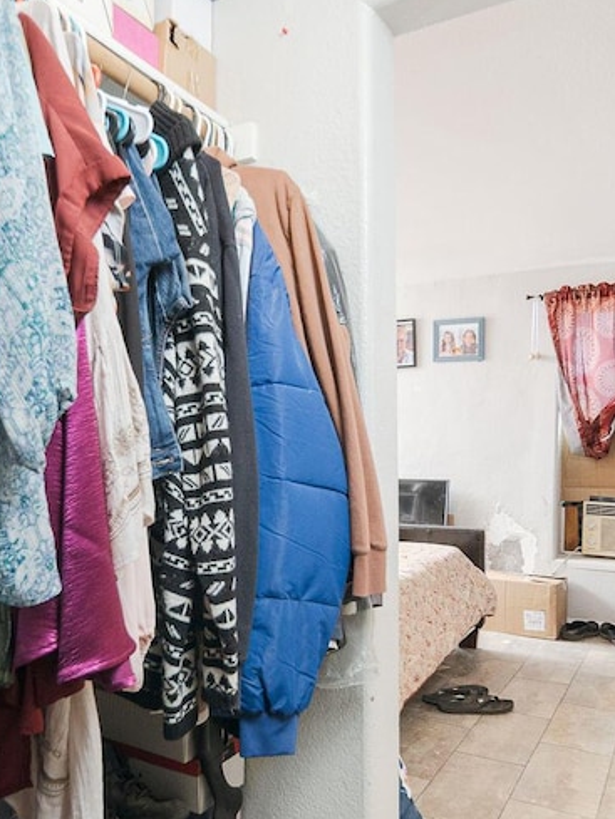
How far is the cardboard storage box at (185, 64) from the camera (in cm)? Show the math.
Opposite edges: (157, 23), (215, 107)
Real size: about 22.1 cm
Apparent size = sqrt((215 - 157)^2 + (107 - 23)^2) = 102 px
Focal length: about 690 px
Depth = focal length * real size / apparent size = 690 * 22.1 / 102 = 149.5 cm
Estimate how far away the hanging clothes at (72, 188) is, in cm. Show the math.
Opposite edges: (24, 12), (78, 325)
Real size: about 36.8 cm
Apparent size = sqrt((78 - 24)^2 + (325 - 12)^2) = 318 px
Depth = focal length * real size / apparent size = 690 * 36.8 / 318 = 79.8 cm
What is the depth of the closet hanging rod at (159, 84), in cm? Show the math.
Opposite edges: (86, 49), (224, 126)
Real size: about 27.0 cm
Apparent size = sqrt((224 - 86)^2 + (126 - 49)^2) = 158 px
Depth = focal length * real size / apparent size = 690 * 27.0 / 158 = 117.9 cm
